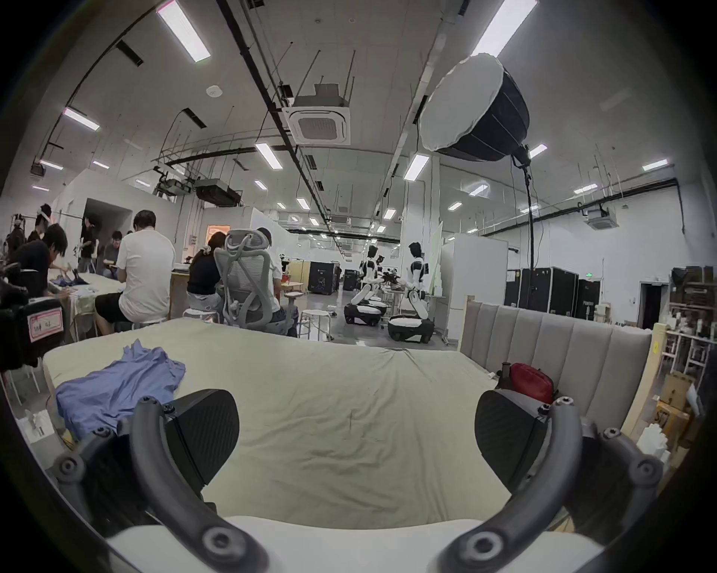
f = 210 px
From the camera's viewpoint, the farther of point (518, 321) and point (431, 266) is point (431, 266).
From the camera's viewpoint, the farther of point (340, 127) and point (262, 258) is point (340, 127).
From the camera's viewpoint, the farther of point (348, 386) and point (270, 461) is point (348, 386).
